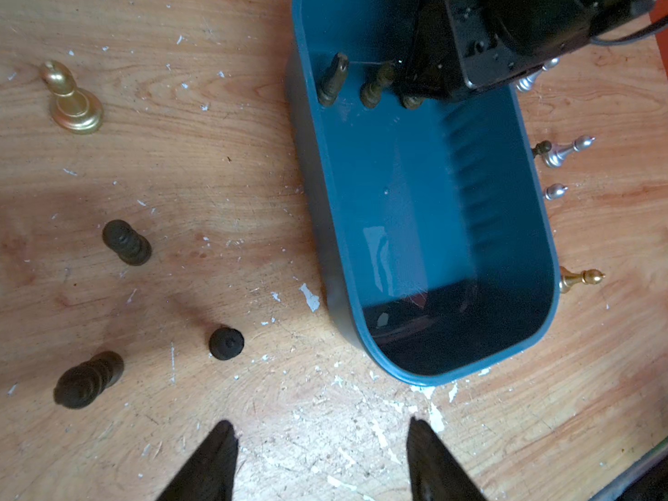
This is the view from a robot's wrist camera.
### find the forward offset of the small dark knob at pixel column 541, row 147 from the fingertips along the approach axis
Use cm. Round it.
Projected onto the approach axis, the distance from the fingertips to the small dark knob at pixel column 541, row 147 comes to 25 cm.

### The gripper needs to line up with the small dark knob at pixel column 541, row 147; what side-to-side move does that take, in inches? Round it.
The arm's lateral step to align the jaws with the small dark knob at pixel column 541, row 147 is 8 in right.

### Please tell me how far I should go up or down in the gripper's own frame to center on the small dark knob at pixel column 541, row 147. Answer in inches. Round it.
For the arm to point straight at the small dark knob at pixel column 541, row 147, its up/down shift in the end effector's frame is 2 in up.

